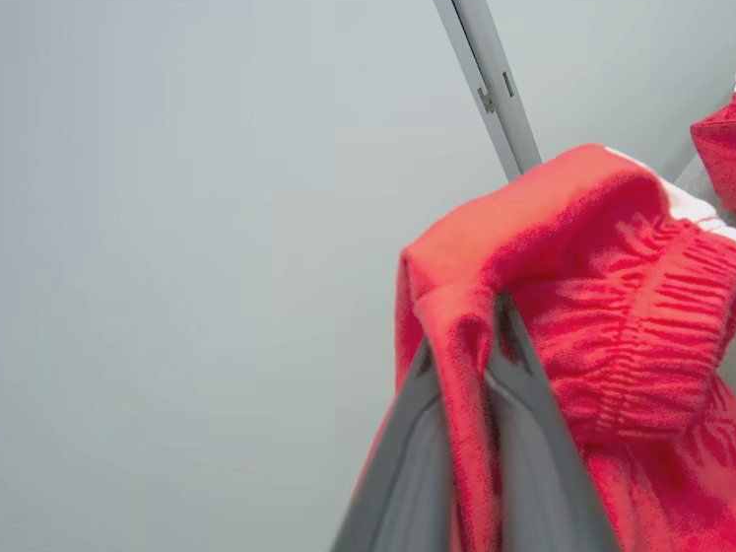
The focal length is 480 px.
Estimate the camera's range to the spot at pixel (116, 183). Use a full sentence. The spot at pixel (116, 183) sits 47.7 centimeters from the camera.
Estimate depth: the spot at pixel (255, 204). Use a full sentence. Looking through the camera, the spot at pixel (255, 204) is about 54.3 centimeters away.
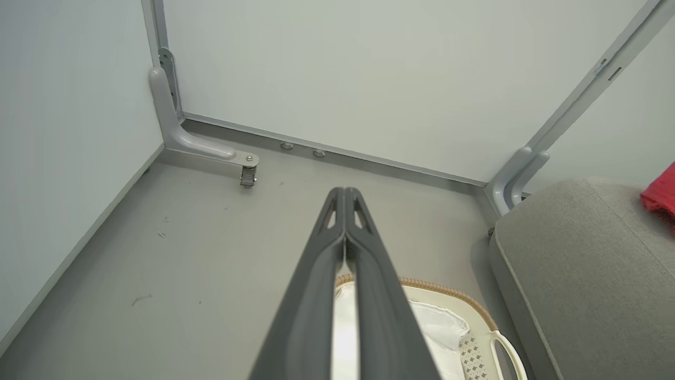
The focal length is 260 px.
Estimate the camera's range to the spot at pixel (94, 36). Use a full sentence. The spot at pixel (94, 36) sits 33.8 centimeters from the camera.
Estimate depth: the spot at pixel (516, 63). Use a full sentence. Looking through the camera, the spot at pixel (516, 63) is about 58.8 centimeters away.
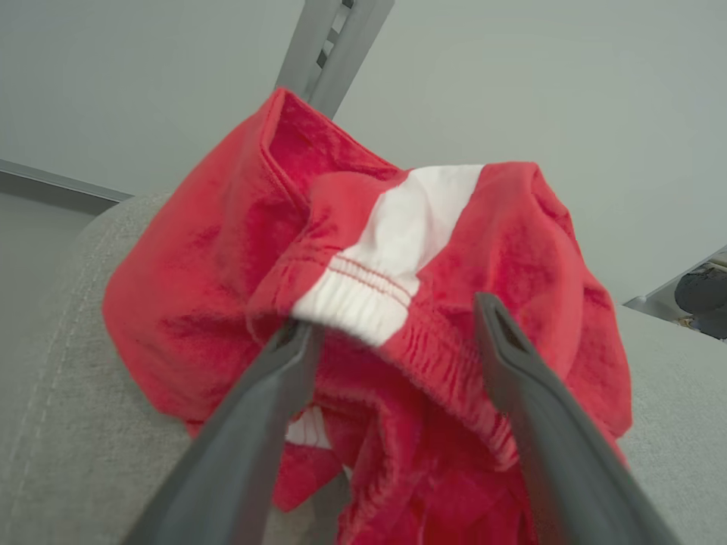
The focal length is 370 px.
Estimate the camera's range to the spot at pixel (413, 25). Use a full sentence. The spot at pixel (413, 25) sits 44.1 centimeters from the camera.
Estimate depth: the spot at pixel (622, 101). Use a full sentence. Looking through the camera, the spot at pixel (622, 101) is about 52.1 centimeters away.
